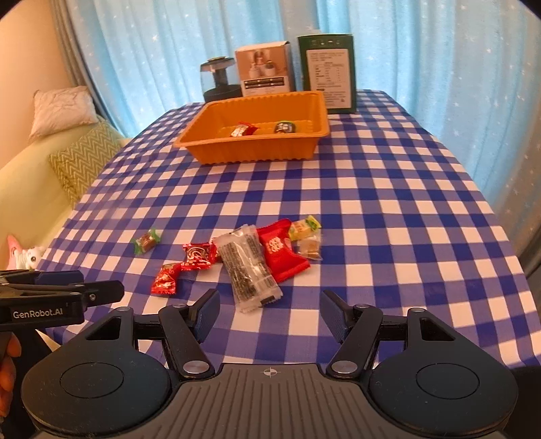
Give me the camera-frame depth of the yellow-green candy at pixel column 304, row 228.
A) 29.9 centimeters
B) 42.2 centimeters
A) 29.9 centimeters

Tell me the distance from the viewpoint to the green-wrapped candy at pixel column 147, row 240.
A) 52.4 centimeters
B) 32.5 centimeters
B) 32.5 centimeters

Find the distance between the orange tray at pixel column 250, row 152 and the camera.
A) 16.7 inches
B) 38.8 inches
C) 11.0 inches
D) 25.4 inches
A) 16.7 inches

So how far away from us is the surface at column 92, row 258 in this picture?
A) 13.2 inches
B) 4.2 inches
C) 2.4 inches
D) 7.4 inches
A) 13.2 inches

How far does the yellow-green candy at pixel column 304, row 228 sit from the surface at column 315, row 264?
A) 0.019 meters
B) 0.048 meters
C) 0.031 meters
B) 0.048 meters

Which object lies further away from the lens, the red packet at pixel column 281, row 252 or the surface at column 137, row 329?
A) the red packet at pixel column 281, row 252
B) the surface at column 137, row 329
A) the red packet at pixel column 281, row 252

